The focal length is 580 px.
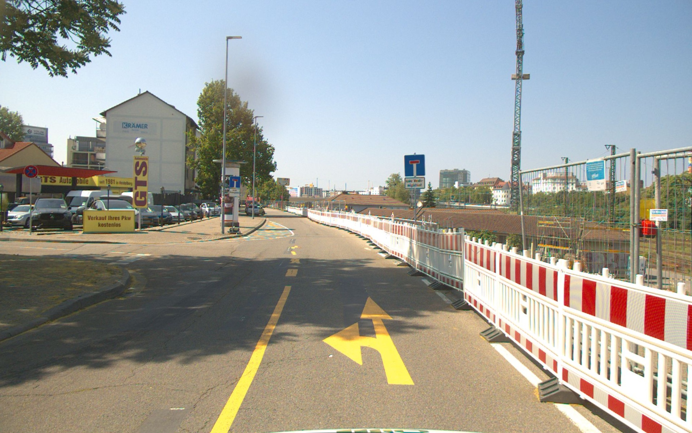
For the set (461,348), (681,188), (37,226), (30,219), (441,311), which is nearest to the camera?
(681,188)

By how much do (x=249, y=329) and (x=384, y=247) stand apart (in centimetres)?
1264

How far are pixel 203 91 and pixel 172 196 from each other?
1573 centimetres

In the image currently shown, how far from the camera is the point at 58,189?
56.7 metres

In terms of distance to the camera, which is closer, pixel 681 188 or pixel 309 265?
pixel 681 188

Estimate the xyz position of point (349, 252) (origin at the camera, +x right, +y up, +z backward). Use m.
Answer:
(-0.07, -1.30, -20.03)

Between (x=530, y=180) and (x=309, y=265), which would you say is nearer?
(x=530, y=180)

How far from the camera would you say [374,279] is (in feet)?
41.4

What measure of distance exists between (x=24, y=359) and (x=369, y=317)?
4.35 meters

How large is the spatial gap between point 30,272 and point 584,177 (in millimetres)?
10787

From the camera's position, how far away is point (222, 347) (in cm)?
657

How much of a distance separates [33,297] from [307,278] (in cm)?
533

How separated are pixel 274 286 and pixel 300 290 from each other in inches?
32.4

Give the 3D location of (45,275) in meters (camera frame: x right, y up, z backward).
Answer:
(-6.20, -1.19, -11.79)

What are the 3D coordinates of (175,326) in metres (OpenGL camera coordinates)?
(-2.39, -1.46, -7.90)

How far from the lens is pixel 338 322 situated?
804 centimetres

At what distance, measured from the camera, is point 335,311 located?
8.86 m

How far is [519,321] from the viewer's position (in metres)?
6.32

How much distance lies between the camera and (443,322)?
8.00 metres

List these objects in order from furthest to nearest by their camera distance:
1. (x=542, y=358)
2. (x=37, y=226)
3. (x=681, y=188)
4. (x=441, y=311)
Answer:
1. (x=37, y=226)
2. (x=441, y=311)
3. (x=542, y=358)
4. (x=681, y=188)

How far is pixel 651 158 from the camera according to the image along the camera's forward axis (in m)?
4.99

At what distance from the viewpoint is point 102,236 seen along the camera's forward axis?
92.0 feet

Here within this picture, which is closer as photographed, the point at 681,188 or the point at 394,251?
the point at 681,188
